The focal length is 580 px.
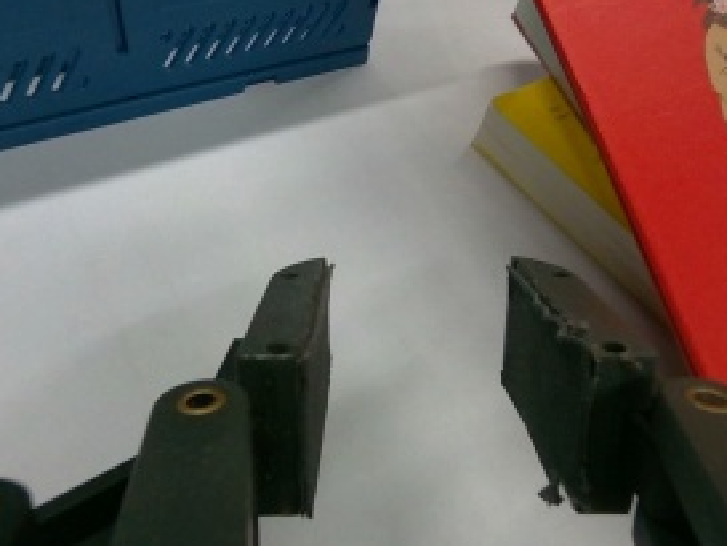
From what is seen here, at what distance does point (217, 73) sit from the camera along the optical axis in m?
0.18

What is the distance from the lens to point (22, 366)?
0.13 m

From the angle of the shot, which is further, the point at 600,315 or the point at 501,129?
the point at 501,129

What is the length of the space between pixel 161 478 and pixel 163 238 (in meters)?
0.11

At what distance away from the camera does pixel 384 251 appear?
0.533 ft

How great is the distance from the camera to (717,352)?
0.11 m

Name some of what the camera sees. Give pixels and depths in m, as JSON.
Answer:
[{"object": "yellow book", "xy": [552, 155], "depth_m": 0.170}]

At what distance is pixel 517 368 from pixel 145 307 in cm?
9.1

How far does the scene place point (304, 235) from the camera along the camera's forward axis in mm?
161

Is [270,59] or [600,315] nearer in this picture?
[600,315]

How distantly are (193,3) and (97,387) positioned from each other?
10.4 cm

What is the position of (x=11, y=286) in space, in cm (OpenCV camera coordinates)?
(-8.3, 0.3, 13.7)

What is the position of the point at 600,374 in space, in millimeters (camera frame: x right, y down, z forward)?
(29, 12, 69)

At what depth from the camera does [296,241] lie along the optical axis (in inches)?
6.26

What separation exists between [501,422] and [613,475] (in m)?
0.07

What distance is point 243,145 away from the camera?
0.575 feet

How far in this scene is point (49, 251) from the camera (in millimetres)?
144

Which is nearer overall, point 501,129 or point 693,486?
point 693,486
